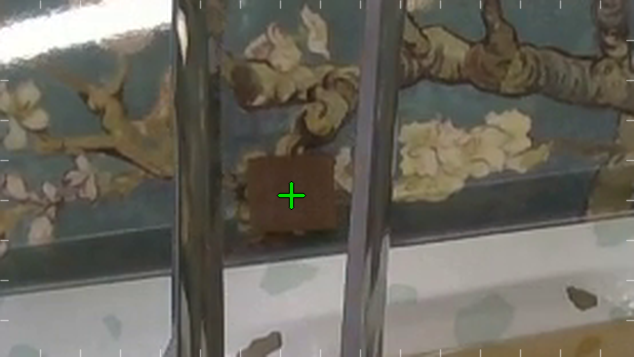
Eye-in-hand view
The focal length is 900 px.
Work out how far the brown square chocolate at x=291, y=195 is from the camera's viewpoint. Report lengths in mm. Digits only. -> 241
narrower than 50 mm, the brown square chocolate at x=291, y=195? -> Yes.
